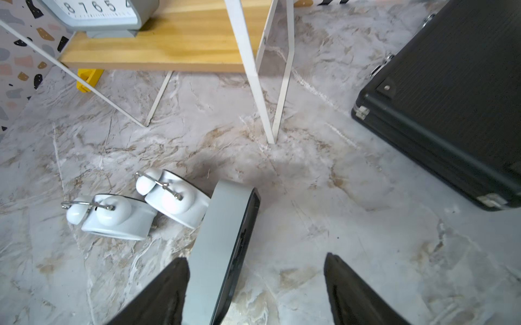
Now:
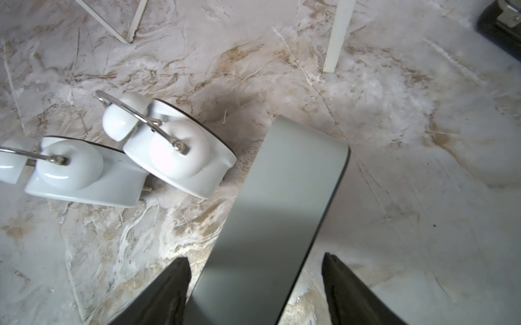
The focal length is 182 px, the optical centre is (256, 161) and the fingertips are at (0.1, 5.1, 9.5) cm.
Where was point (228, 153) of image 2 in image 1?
[206, 198]
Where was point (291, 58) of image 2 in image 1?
[250, 135]
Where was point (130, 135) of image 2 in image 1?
[150, 191]
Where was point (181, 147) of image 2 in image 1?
[178, 196]
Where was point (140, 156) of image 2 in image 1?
[155, 202]
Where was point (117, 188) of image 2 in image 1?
[137, 224]
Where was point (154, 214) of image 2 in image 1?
[157, 245]
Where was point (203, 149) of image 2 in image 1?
[190, 197]
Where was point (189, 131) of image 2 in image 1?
[183, 188]
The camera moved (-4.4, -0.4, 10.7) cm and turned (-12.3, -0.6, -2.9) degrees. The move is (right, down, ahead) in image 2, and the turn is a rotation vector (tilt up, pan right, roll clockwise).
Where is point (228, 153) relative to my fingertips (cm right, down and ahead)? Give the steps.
In image 1: (206, 198)
Lens distortion: small
With the camera's turn undone = (206, 198) rotated by (12.3, 0.6, 2.9) degrees = (208, 156)
Shift in x = 208 - 228 = -20 px
Pixels from centre = 208 - 256 = -48 px
Depth = (focal length × move right - pixels from centre × move ahead) / shift = (182 × (-4.4) - (-48) × 10.7) / (-20) = (-800.8 - (-513.6)) / (-20) = -287.2 / (-20) = 14.4 cm
Right of the camera = (x - centre x) × depth / focal length = (228 - 256) × 14.4 / 182 = -2.2 cm
Down from the camera = (y - centre y) × depth / focal length = (153 - 161) × 14.4 / 182 = -0.6 cm
From the fingertips = (right, down, depth) - fingertips = (-2.2, -0.6, 14.4) - (0.1, 5.1, 9.5) = (-2.3, -5.7, 4.9) cm
Would closing now pinch that exact spot? no
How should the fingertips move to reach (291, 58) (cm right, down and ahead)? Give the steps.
In image 1: (250, 135)
Lens distortion: small
With the camera's turn undone = (250, 135) rotated by (12.3, 0.6, 2.9) degrees = (254, 93)
Shift in x = 254 - 291 = -37 px
Pixels from centre = 254 - 256 = -2 px
Depth = (focal length × move right - pixels from centre × move ahead) / shift = (182 × (-4.4) - (-2) × 10.7) / (-37) = (-800.8 - (-21.4)) / (-37) = -779.4 / (-37) = 21.1 cm
Right of the camera ≈ 4.0 cm
Down from the camera ≈ -11.1 cm
From the fingertips = (right, down, depth) - fingertips = (4.0, -11.1, 21.1) - (0.1, 5.1, 9.5) = (3.9, -16.2, 11.6) cm
Would closing now pinch that exact spot? no
